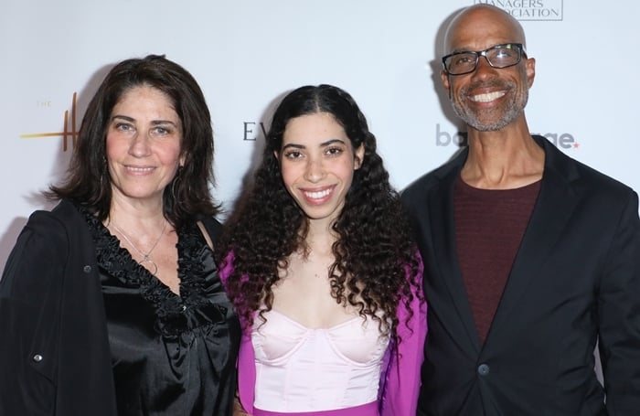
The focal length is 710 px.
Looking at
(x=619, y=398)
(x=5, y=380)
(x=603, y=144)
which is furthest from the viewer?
(x=603, y=144)

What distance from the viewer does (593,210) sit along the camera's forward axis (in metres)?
2.04

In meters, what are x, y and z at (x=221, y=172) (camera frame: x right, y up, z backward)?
(-0.41, 0.15, -2.95)

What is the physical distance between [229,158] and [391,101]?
0.70 m

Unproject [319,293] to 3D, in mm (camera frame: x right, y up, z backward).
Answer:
(-1, -269, -2260)

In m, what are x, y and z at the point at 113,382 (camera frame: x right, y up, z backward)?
(-0.54, -0.46, -1.88)

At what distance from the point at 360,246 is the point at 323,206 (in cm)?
21

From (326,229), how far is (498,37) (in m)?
0.84

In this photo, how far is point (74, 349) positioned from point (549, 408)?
4.33ft

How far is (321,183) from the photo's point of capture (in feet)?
7.11

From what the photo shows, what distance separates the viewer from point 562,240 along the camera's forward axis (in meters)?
2.04

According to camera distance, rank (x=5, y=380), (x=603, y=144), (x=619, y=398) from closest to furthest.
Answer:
(x=5, y=380) < (x=619, y=398) < (x=603, y=144)

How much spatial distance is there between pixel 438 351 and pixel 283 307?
0.49 m

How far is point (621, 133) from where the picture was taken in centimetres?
278

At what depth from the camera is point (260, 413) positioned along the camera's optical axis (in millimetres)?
2230

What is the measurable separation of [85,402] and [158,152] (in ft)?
2.36

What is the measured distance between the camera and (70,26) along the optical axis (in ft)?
9.78

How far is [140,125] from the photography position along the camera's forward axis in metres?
2.07

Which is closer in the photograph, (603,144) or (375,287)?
(375,287)

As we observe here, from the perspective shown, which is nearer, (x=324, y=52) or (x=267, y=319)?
(x=267, y=319)

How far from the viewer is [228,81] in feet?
9.55

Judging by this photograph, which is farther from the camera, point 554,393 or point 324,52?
point 324,52

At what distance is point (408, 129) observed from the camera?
2.86m
